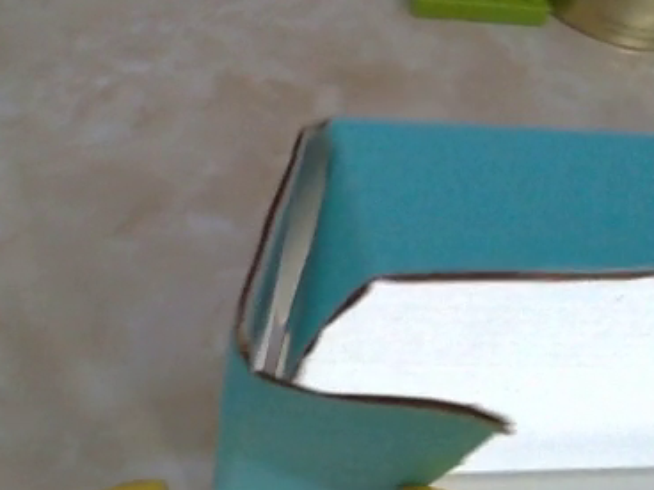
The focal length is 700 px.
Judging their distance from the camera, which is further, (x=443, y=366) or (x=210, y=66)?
(x=210, y=66)

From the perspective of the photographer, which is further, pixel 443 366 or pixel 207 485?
pixel 207 485

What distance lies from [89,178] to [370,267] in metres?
0.195

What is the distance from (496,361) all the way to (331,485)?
0.035 meters

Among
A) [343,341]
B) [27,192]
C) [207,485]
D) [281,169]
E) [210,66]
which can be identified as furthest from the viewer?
[210,66]

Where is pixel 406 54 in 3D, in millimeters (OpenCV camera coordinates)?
(34, -83, 309)

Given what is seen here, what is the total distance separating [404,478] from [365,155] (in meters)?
0.048

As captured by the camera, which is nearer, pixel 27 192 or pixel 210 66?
pixel 27 192

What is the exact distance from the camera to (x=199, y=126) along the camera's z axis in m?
0.263

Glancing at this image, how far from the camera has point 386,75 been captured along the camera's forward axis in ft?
0.980

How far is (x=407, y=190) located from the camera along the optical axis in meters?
0.075

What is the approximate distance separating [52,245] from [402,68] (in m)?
0.164

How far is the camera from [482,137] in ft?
0.268

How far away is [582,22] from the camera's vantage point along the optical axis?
1.107 feet

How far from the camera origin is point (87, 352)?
0.670ft

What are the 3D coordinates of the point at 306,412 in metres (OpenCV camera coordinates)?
(-0.003, 0.021, 0.086)

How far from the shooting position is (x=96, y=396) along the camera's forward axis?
19.7 centimetres

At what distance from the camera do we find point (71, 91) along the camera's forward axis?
263 mm

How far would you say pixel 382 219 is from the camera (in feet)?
0.237

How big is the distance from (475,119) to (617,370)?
0.711 feet

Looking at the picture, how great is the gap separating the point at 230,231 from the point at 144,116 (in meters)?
0.062

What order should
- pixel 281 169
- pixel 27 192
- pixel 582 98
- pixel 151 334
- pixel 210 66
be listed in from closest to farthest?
pixel 151 334
pixel 27 192
pixel 281 169
pixel 210 66
pixel 582 98

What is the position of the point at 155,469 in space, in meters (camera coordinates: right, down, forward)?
(-0.047, 0.062, 0.188)
